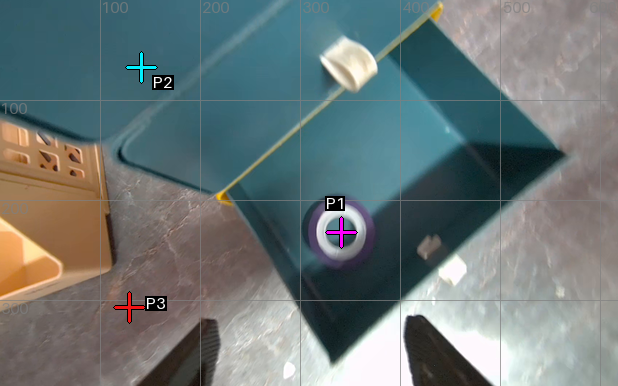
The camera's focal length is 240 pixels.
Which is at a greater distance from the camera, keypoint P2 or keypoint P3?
Keypoint P3
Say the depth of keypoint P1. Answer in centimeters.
20.8 centimeters
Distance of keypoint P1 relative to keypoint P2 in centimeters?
17.2 centimeters
